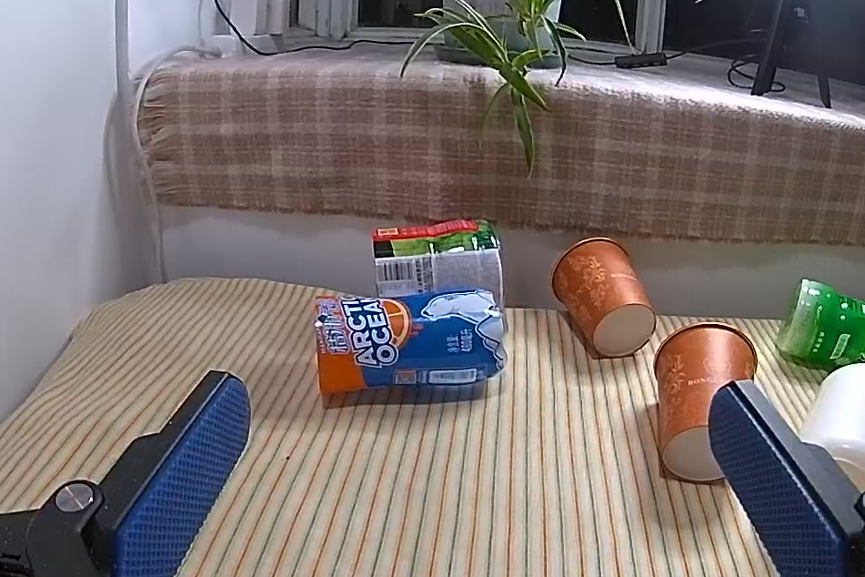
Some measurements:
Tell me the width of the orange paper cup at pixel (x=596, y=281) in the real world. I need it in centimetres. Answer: Around 6.1 centimetres across.
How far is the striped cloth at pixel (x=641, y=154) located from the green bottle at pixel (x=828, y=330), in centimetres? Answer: Just about 22.2 centimetres.
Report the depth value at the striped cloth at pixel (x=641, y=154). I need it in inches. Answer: Approximately 18.6 inches.
